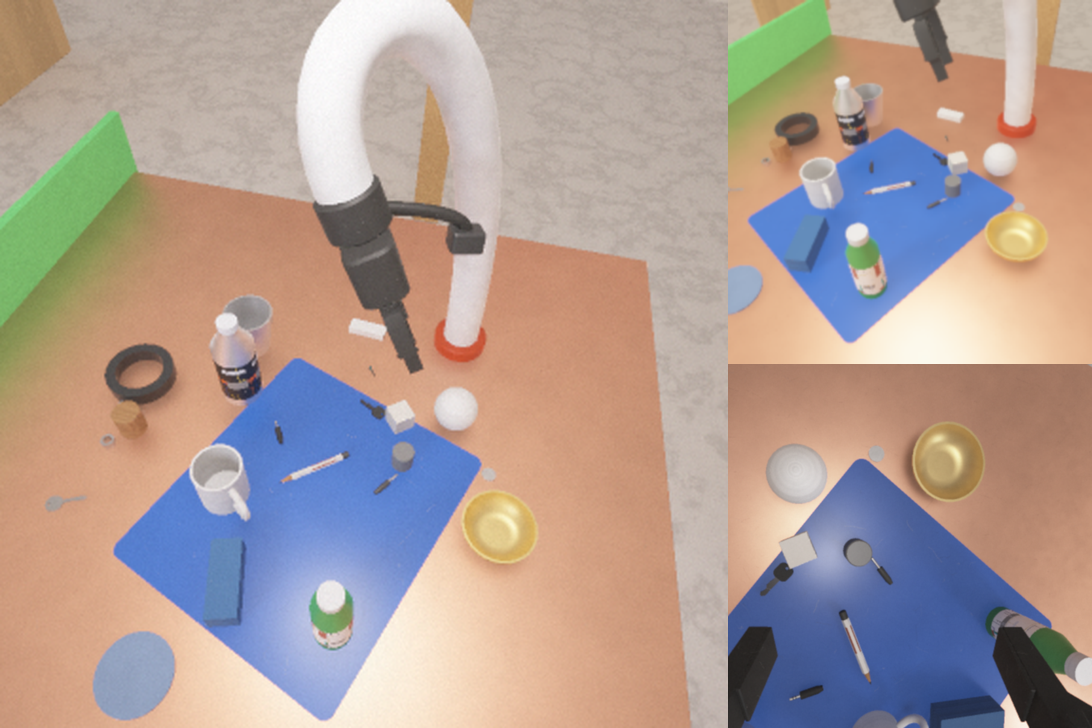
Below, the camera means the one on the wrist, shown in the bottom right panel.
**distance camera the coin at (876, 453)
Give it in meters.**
0.36

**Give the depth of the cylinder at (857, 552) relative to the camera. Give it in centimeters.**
33

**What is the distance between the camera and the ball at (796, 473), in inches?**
11

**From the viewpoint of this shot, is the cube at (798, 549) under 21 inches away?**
Yes

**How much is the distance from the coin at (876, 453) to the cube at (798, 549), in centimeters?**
16

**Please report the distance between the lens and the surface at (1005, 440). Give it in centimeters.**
43

